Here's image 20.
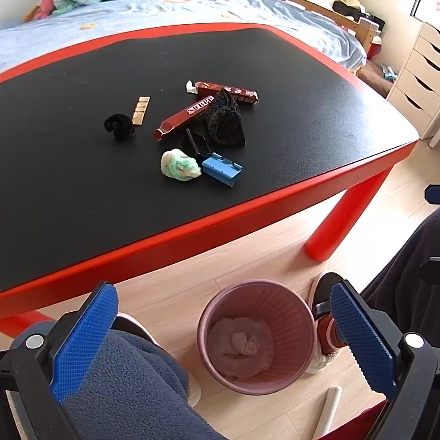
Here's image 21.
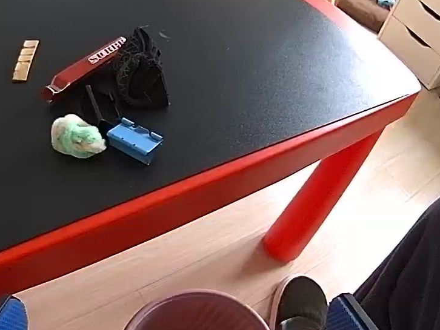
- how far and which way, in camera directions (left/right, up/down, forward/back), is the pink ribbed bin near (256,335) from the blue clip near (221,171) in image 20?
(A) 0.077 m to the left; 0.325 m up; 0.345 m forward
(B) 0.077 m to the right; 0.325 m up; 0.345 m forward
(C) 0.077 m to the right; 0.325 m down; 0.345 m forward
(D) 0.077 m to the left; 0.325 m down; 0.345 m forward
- C
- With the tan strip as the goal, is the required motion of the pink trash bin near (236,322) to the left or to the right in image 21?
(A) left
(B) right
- A
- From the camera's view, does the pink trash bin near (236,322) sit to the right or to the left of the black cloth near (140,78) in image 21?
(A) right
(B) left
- A
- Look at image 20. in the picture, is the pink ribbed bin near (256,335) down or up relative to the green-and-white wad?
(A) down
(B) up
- A
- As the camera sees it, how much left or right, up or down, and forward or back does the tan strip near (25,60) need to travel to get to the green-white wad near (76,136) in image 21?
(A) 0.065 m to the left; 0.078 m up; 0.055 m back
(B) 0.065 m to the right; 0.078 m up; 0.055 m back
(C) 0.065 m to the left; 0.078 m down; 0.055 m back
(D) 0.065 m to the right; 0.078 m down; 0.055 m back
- D
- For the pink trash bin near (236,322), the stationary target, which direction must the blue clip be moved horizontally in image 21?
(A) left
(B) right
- B
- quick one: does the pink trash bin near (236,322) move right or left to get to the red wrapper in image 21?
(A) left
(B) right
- A
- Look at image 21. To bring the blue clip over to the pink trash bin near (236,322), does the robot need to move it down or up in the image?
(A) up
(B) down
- B
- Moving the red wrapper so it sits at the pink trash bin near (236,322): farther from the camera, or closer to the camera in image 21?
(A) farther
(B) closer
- A
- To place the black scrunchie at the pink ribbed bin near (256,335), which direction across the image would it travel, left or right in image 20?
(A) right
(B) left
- A
